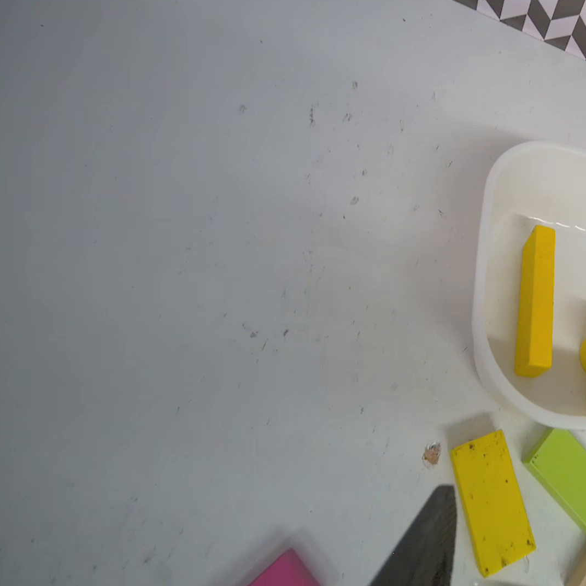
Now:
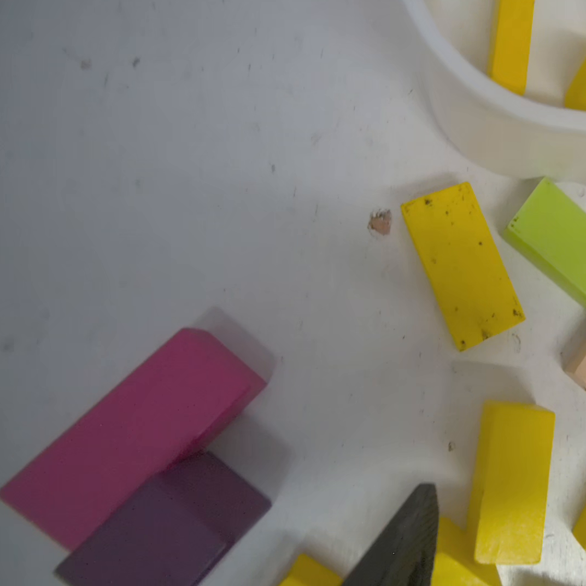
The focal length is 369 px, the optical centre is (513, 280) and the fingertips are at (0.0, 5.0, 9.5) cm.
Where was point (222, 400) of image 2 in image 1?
out of view
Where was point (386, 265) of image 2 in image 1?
[432, 489]
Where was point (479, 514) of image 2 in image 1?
out of view
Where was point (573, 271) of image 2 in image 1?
[575, 503]
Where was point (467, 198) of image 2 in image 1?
[499, 443]
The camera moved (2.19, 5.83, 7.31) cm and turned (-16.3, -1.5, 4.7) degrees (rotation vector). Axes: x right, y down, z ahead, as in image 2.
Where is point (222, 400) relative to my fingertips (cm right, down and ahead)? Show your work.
Match in image 1: out of view, so can't triangulate
Depth ≈ 12.7 cm
Right of the camera ≈ -10.1 cm
Down from the camera ≈ 3.9 cm
From the fingertips = (right, down, depth) - fingertips = (-10.1, 3.9, 12.7) - (0.0, 5.0, 9.5) = (-10.1, -1.1, 3.2) cm
Between the fingers? no
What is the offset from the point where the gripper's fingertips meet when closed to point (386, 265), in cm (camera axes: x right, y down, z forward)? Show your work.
Match in image 1: (432, 489)
Lens distortion: small, but non-square pixels can throw off triangulation
Depth ≈ 16.2 cm
Right of the camera = (x - centre x) × depth / focal length = (386 - 513) × 16.2 / 369 = -5.6 cm
Down from the camera = (y - centre y) × depth / focal length = (265 - 280) × 16.2 / 369 = -0.7 cm
From the fingertips = (right, down, depth) - fingertips = (-5.6, -0.7, 16.2) - (0.0, 5.0, 9.5) = (-5.6, -5.7, 6.7) cm
Between the fingers? no
